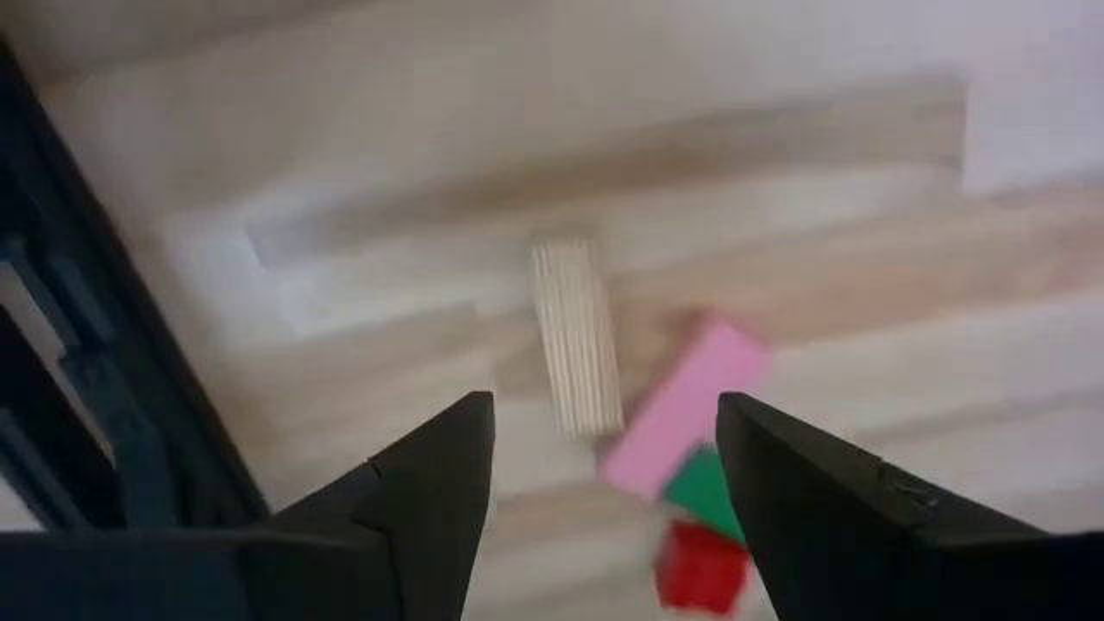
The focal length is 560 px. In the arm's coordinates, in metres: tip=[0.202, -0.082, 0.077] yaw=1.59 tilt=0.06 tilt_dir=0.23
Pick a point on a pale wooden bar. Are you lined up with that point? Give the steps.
Pale wooden bar: at (575, 337)
Going straight down, the gripper lands at: (583, 267)
Error right in the image ≈ -0.004 m
Error up in the image ≈ -0.027 m
Image right, in the arm's axes = (cos(yaw), sin(yaw)) = (cos(1.59), sin(1.59)) = (-0.019, 1.000)
Image up, in the arm's axes = (-sin(yaw), cos(yaw)) = (-1.000, -0.019)
Move = error right * image right + error up * image up = -0.004 * (-0.019, 1.000) + (-0.027) * (-1.000, -0.019) = (0.027, -0.003) m
Target = tip + move = (0.202, -0.082) + (0.027, -0.003) = (0.229, -0.085) m
Length of the move = sqrt(0.027^2 + (-0.003)^2) = 0.027 m
Lined up (within 0.02 m)? 0.027 >= 0.02, so no
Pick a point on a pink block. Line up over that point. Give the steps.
Pink block: at (685, 406)
Going straight down, the gripper lands at: (583, 267)
Error right in the image ≈ 0.038 m
Error up in the image ≈ -0.053 m
Image right, in the arm's axes = (cos(yaw), sin(yaw)) = (cos(1.59), sin(1.59)) = (-0.019, 1.000)
Image up, in the arm's axes = (-sin(yaw), cos(yaw)) = (-1.000, -0.019)
Move = error right * image right + error up * image up = 0.038 * (-0.019, 1.000) + (-0.053) * (-1.000, -0.019) = (0.052, 0.039) m
Target = tip + move = (0.202, -0.082) + (0.052, 0.039) = (0.254, -0.043) m
Length of the move = sqrt(0.052^2 + 0.039^2) = 0.065 m
Lined up before moving (within 0.02 m)? 0.065 >= 0.02, so no
